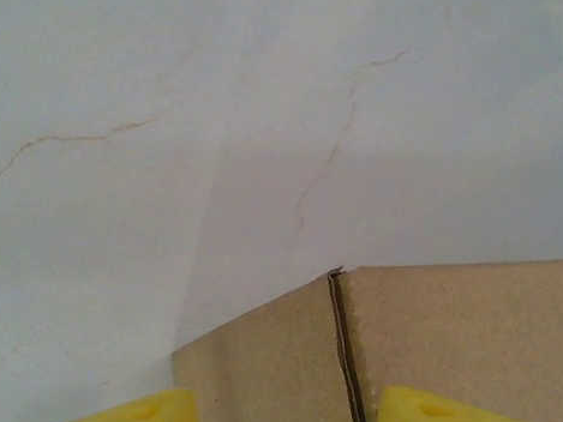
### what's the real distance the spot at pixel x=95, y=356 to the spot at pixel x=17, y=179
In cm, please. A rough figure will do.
Approx. 10 cm

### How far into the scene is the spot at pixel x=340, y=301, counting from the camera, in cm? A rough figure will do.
Approx. 11 cm

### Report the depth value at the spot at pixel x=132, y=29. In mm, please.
Approx. 298 mm

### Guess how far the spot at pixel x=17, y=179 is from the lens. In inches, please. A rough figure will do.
Approx. 9 in

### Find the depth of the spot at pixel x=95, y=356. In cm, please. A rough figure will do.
Approx. 22 cm

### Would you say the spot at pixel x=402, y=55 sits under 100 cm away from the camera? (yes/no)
Yes

